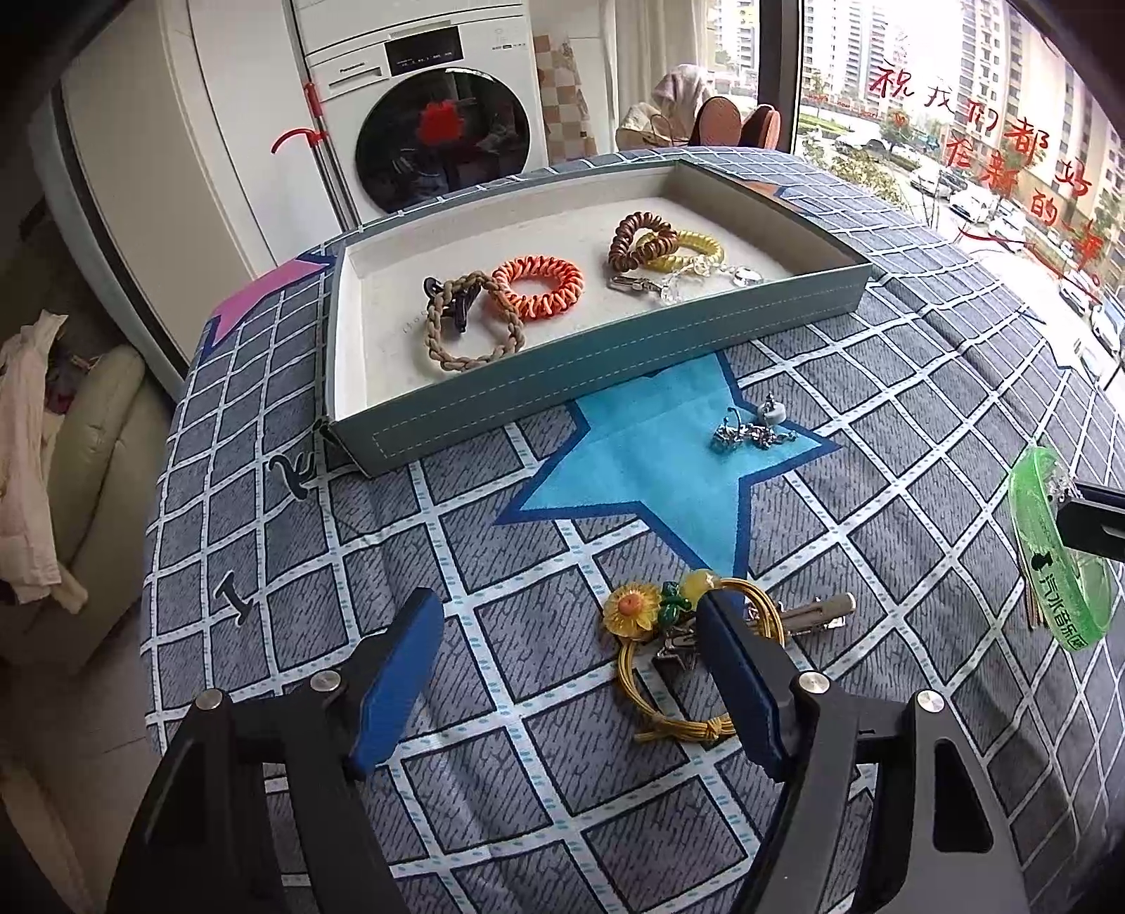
Which has the larger distance to the camera, the sunflower charm seen at (631, 610) or the brown coil seen at (661, 242)? -> The brown coil
what is distance of the orange coil seen at (545, 268) to the camera
Roughly is fine. Spell it out. -> Twenty-three centimetres
Would a ruler show the sunflower charm seen at (631, 610) as wider than 3 centimetres? Return a boolean. -> False
